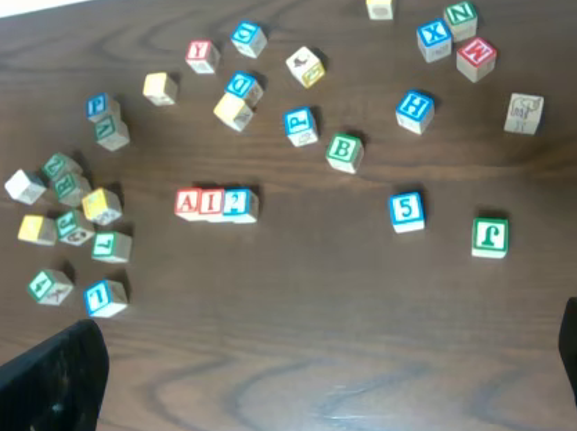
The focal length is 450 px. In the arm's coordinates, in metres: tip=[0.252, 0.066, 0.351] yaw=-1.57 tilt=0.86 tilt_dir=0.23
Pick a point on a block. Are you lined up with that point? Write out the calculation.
Block: pixel (476, 55)
Spot straight below the gripper: (419, 369)
Error right in the picture: about 0.085 m
Error up in the picture: about 0.308 m
Picture right, in the arm's axes = (cos(yaw), sin(yaw)) = (cos(-1.57), sin(-1.57)) = (0.001, -1.000)
Picture up, in the arm's axes = (-sin(yaw), cos(yaw)) = (1.000, 0.001)
Move = error right * picture right + error up * picture up = 0.085 * (0.001, -1.000) + 0.308 * (1.000, 0.001) = (0.308, -0.085) m
Goal = tip + move = (0.252, 0.066) + (0.308, -0.085) = (0.560, -0.019) m
Length of the move = sqrt(0.308^2 + (-0.085)^2) = 0.320 m
Lined up (within 0.02 m)? 0.320 >= 0.02, so no
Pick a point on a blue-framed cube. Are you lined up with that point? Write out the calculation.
Blue-framed cube: pixel (404, 205)
Spot straight below the gripper: (419, 369)
Error right in the picture: about -0.001 m
Error up in the picture: about 0.150 m
Picture right, in the arm's axes = (cos(yaw), sin(yaw)) = (cos(-1.57), sin(-1.57)) = (0.001, -1.000)
Picture up, in the arm's axes = (-sin(yaw), cos(yaw)) = (1.000, 0.001)
Move = error right * picture right + error up * picture up = -0.001 * (0.001, -1.000) + 0.150 * (1.000, 0.001) = (0.150, 0.001) m
Goal = tip + move = (0.252, 0.066) + (0.150, 0.001) = (0.402, 0.067) m
Length of the move = sqrt(0.150^2 + 0.001^2) = 0.150 m
Lined up (within 0.02 m)? 0.150 >= 0.02, so no
